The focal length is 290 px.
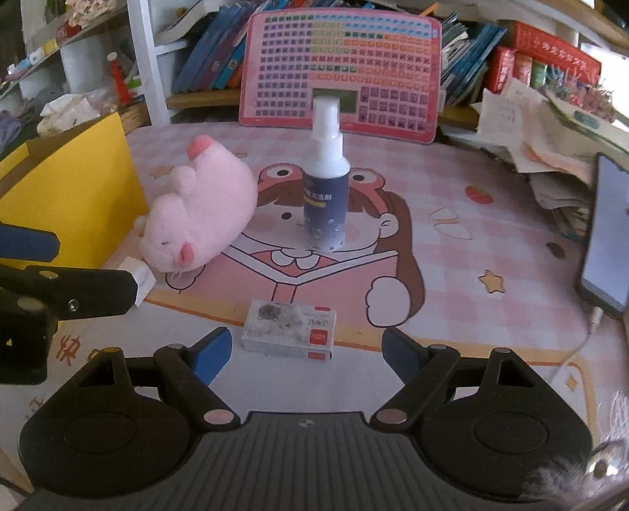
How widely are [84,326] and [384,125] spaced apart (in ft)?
1.45

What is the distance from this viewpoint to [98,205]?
219mm

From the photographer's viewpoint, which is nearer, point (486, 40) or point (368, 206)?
point (368, 206)

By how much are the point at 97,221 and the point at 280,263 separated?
0.576 ft

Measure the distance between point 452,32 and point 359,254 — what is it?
16.96 inches

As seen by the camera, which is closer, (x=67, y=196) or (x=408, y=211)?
(x=67, y=196)

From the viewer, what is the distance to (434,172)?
327 mm

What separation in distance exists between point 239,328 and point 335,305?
2.63 inches

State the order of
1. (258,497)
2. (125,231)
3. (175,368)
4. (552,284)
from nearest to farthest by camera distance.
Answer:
1. (258,497)
2. (175,368)
3. (552,284)
4. (125,231)

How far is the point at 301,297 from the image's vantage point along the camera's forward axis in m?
0.21

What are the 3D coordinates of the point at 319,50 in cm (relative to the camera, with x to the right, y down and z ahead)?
(2.5, -32.8, 37.0)

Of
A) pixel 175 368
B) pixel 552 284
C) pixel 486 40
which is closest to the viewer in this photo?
pixel 175 368

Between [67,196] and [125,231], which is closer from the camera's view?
[67,196]

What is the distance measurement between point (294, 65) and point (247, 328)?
411 mm

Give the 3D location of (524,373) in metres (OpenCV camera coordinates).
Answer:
(0.067, 0.033, 0.066)

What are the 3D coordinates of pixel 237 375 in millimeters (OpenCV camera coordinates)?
(-40, 68, 167)

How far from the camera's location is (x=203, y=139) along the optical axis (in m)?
0.20

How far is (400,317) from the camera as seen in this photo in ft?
0.63

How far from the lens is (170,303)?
0.21m

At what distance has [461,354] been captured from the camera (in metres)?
0.17

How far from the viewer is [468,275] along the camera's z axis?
0.701 feet

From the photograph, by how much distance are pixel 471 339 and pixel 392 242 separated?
0.346 ft

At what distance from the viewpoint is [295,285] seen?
0.21 m
